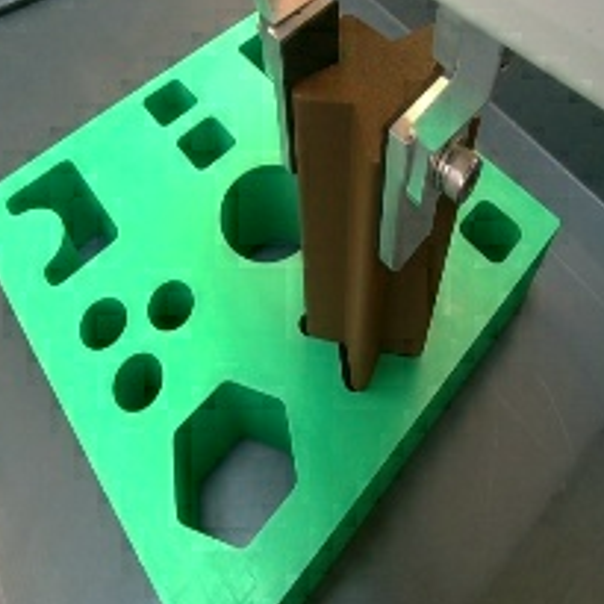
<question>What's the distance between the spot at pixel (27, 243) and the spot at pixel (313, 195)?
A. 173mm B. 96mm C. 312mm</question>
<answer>A</answer>
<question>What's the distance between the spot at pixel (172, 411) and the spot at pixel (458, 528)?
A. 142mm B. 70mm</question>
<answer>A</answer>
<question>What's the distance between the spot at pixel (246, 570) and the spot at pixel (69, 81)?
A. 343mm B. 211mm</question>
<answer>A</answer>
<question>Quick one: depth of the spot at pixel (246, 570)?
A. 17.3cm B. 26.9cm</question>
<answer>A</answer>
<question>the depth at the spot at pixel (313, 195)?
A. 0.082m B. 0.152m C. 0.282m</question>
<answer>B</answer>
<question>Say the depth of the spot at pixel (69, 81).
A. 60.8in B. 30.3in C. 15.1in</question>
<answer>C</answer>
